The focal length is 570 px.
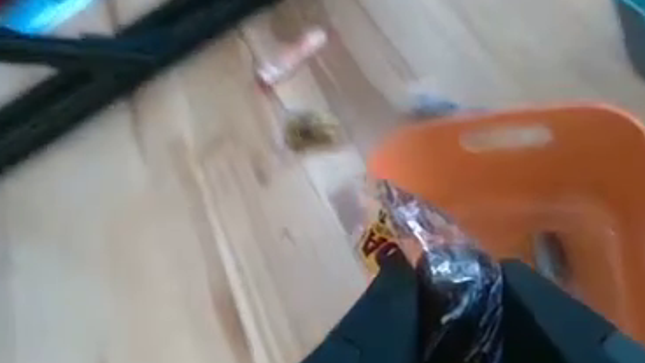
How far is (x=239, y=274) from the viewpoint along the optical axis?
0.404 metres

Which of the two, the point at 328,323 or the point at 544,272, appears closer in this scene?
the point at 544,272

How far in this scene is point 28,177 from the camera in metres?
0.559

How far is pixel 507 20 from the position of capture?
41.1 cm

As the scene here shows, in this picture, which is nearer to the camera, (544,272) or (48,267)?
(544,272)

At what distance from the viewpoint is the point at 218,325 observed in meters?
0.390

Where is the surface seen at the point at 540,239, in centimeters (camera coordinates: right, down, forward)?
(12.6, 3.3, 31.4)

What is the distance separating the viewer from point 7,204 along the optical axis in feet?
1.815

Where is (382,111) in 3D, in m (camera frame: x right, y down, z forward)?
(0.046, -0.052, 0.420)

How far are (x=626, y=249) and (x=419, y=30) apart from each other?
0.238 meters

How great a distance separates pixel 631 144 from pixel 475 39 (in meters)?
0.189

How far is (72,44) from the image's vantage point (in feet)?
1.677

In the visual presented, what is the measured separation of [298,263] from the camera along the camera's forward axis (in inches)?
15.20

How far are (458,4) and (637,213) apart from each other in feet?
0.781

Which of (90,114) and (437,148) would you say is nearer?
(437,148)

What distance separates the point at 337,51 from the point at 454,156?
196mm

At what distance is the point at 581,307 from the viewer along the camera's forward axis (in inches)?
3.05

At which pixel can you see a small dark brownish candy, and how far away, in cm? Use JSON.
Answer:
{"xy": [442, 288], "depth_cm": 9.0}
